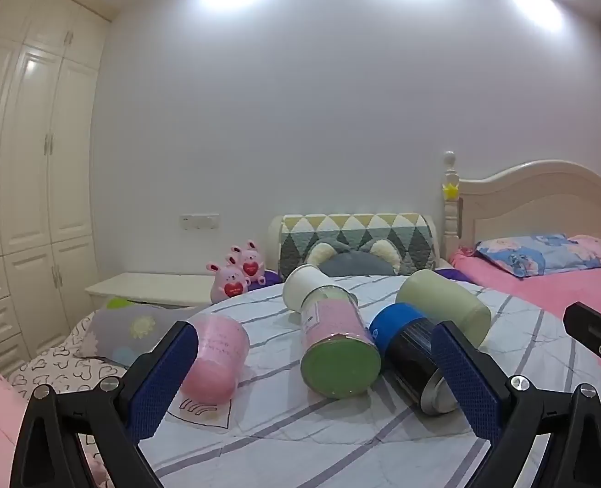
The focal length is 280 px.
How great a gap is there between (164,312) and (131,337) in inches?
7.27

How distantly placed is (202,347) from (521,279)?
107.7cm

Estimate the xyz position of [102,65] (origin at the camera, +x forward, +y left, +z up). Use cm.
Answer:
(136.2, 146.0, 127.6)

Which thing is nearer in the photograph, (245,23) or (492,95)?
(492,95)

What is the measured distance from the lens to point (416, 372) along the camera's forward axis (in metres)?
0.18

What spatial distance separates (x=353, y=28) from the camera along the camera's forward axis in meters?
1.12

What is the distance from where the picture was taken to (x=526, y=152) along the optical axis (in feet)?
3.61

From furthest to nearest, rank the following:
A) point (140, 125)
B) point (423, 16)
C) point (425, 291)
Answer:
point (140, 125), point (423, 16), point (425, 291)

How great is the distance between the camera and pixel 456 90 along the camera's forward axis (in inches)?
43.75

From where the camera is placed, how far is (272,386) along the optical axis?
9.31 inches

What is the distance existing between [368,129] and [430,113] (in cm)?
33.1

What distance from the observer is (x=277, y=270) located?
1.19m

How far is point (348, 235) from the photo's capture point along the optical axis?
3.825 ft

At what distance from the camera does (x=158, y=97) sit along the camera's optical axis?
134.9 cm

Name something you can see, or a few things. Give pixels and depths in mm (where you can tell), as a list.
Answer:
- blue band (394, 323)
- pale green cylindrical jar (442, 304): 268 mm
- triangle-patterned quilted headboard cover (355, 233): 1168 mm
- translucent pink plastic cup (215, 359): 204 mm

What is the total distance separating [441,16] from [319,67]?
0.79 meters

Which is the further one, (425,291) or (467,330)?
(425,291)

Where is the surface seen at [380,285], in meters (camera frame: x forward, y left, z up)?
(0.508, -0.147, -0.076)
